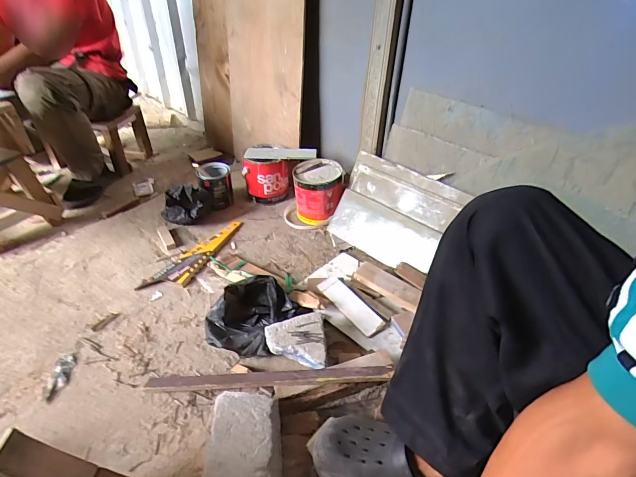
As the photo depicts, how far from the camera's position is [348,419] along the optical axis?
0.64 metres

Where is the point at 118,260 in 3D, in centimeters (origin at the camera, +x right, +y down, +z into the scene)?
(-55.4, 6.2, 103.3)

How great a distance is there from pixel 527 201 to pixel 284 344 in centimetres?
54.0

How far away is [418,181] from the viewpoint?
1.05 m

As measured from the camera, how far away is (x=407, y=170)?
41.50 inches

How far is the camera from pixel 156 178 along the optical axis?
1.42 meters

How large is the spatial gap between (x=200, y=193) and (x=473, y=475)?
3.101 ft

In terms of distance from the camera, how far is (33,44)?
1168 mm

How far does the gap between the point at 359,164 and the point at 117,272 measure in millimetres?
743

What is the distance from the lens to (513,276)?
0.35 m

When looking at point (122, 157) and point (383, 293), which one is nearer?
point (383, 293)

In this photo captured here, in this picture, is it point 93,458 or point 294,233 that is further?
point 294,233

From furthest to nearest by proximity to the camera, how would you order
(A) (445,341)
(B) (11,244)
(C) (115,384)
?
1. (B) (11,244)
2. (C) (115,384)
3. (A) (445,341)

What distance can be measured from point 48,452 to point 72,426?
0.19m

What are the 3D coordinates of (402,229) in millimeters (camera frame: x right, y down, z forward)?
(245, -27, 1079)

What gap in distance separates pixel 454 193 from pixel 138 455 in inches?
35.03

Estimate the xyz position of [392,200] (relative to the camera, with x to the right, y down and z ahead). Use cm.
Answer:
(21.3, -10.7, 106.2)

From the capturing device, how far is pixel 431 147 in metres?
1.01

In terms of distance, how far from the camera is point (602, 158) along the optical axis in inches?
29.68

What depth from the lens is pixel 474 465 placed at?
508 mm

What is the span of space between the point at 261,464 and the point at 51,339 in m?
0.58

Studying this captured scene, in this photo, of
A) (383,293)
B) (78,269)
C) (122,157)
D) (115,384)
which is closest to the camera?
(115,384)
